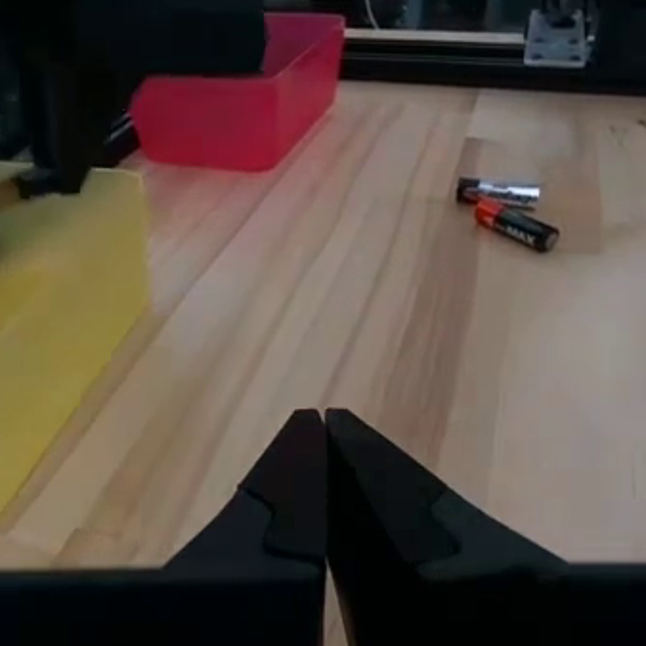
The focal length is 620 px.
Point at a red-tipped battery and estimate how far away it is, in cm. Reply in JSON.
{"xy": [513, 224], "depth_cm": 35.2}
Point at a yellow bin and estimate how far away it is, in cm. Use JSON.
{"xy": [10, 291], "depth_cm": 34.6}
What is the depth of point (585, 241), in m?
0.351
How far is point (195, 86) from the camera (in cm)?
42.0
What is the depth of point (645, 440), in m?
0.240
